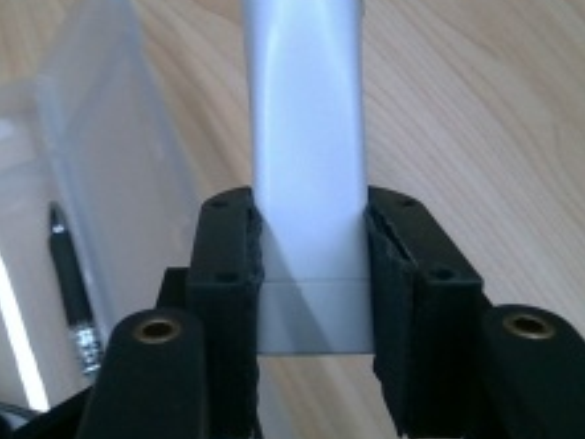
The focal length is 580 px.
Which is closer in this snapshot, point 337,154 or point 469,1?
point 337,154

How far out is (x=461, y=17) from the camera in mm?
291

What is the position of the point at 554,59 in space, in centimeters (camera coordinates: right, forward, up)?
(12.7, 28.4, 7.8)

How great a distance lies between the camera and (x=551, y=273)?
0.243m

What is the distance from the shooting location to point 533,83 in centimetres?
27.8

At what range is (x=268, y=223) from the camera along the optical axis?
0.098 m

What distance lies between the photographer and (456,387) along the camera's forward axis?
0.080 m

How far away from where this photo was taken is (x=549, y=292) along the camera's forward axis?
240mm

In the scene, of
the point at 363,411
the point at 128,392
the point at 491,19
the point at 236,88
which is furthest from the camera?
the point at 491,19

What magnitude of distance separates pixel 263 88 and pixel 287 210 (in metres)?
0.022

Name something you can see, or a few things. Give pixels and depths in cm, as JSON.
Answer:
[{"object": "white tube", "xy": [305, 101], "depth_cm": 10.0}]

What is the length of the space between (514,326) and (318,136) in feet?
0.146

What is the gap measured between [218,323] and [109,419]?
0.073 feet

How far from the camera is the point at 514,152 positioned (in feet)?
0.866

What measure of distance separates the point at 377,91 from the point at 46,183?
156mm

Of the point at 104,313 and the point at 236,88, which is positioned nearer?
the point at 104,313

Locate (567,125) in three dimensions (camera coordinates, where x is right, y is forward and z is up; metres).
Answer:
(0.127, 0.271, 0.044)

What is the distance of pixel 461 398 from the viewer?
3.17 inches
